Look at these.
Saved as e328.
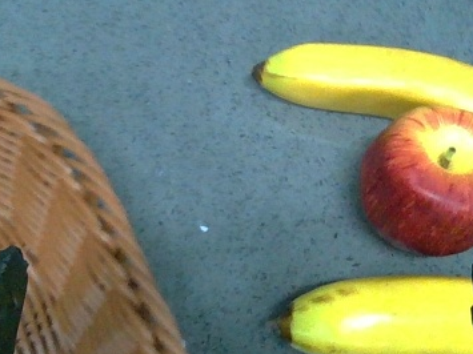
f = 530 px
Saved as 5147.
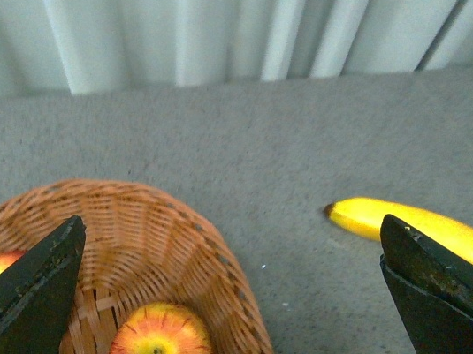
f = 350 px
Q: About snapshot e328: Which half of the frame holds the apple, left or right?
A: right
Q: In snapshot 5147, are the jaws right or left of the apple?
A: right
